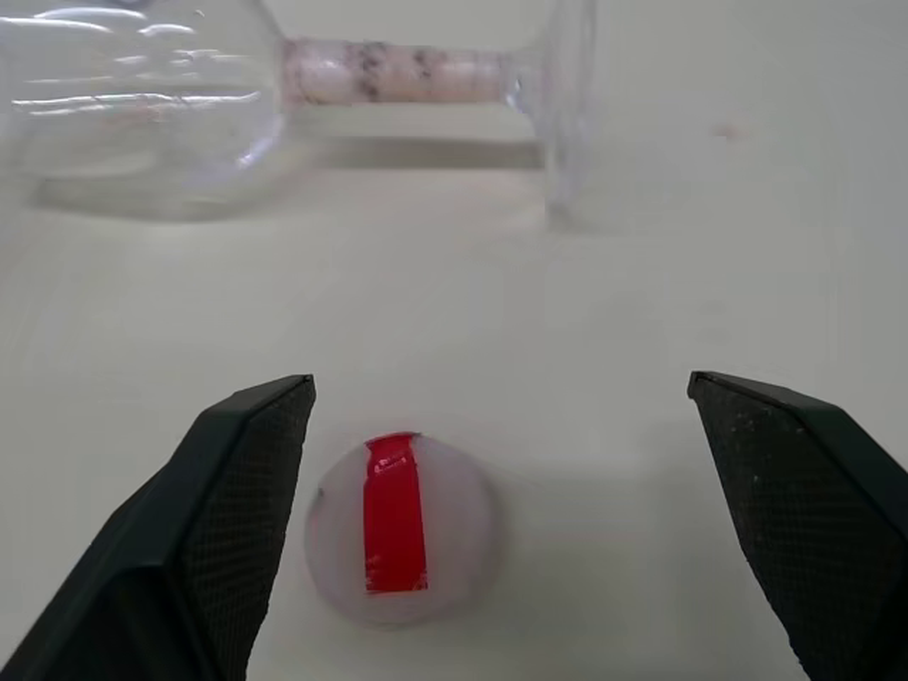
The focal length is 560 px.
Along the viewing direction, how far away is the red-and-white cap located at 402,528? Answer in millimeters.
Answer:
103mm
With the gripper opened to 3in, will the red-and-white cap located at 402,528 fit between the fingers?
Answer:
Yes
